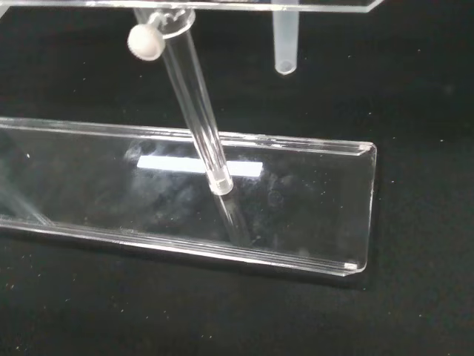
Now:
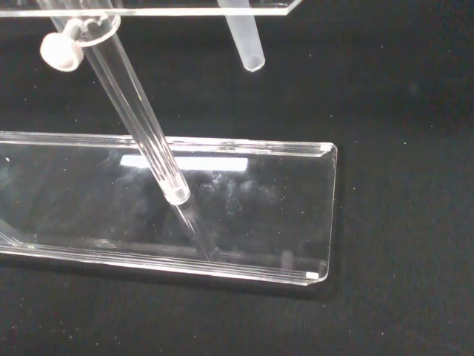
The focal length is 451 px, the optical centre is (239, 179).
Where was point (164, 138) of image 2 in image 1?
[216, 129]
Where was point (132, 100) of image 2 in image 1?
[193, 91]
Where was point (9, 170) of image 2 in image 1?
[60, 158]
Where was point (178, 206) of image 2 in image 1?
[220, 196]
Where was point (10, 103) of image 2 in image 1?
[61, 95]
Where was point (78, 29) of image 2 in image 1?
[160, 21]
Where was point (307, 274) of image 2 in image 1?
[346, 264]
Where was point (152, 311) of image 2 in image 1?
[197, 292]
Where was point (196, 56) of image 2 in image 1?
[239, 57]
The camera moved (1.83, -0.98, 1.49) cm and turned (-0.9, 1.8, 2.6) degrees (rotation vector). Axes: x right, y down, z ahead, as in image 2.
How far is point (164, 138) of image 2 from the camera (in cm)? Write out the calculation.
In image 1: (216, 129)
Lens distortion: small
Corrected for the turn = (216, 129) rotated by (0.9, -1.8, -2.6) degrees = (199, 123)
Disparity in x = 199 - 164 = 35 px
Pixels from centre = 199 - 239 = -40 px
Depth = (focal length × move right - pixels from centre × move ahead) / disparity = (451 × 1.83 - (-40) × 1.49) / 35 = (825.33 - (-59.6)) / 35 = 884.93 / 35 = 25.3 cm
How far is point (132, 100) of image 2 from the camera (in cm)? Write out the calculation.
In image 1: (193, 91)
Lens distortion: small
Corrected for the turn = (193, 91) rotated by (0.9, -1.8, -2.6) degrees = (174, 86)
Disparity in x = 174 - 132 = 42 px
Pixels from centre = 174 - 239 = -65 px
Depth = (focal length × move right - pixels from centre × move ahead) / disparity = (451 × 1.83 - (-65) × 1.49) / 42 = (825.33 - (-96.85)) / 42 = 922.18 / 42 = 22.0 cm
